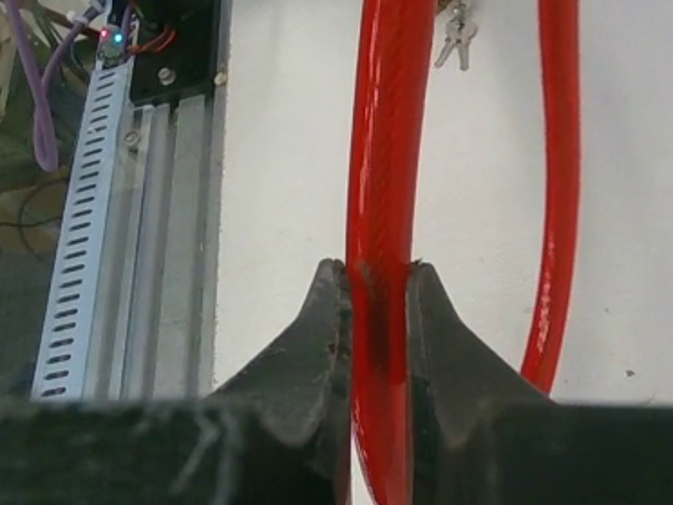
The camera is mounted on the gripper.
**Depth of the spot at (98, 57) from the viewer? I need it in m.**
0.604 m

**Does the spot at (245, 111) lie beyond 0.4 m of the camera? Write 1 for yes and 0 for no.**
1

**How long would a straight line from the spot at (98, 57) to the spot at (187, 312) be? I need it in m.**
0.273 m

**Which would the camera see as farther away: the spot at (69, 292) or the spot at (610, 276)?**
The spot at (69, 292)

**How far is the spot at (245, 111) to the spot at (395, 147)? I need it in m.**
0.410 m

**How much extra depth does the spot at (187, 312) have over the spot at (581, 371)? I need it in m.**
0.100 m

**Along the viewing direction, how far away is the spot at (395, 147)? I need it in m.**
0.122 m

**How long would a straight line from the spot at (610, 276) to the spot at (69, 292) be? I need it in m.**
0.352 m

